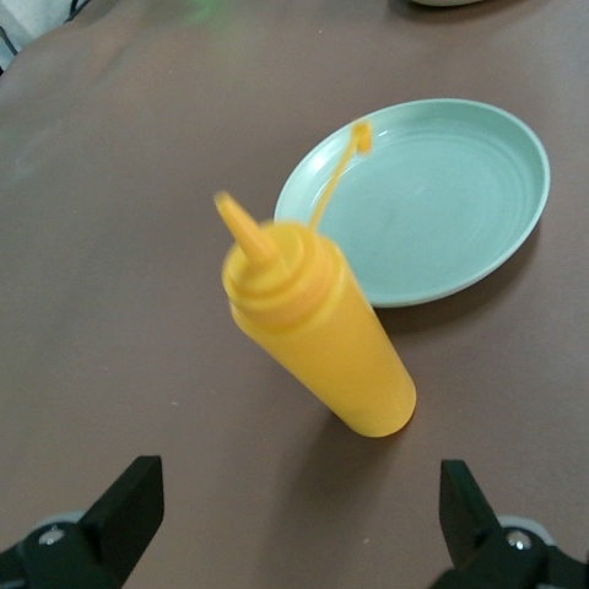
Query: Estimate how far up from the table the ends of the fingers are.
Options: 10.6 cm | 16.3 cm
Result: 10.6 cm
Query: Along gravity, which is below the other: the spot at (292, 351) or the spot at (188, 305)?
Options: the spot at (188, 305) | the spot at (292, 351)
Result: the spot at (188, 305)
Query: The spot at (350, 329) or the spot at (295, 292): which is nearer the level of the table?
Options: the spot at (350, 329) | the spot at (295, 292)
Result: the spot at (350, 329)
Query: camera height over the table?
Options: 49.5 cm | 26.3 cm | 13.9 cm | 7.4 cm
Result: 26.3 cm
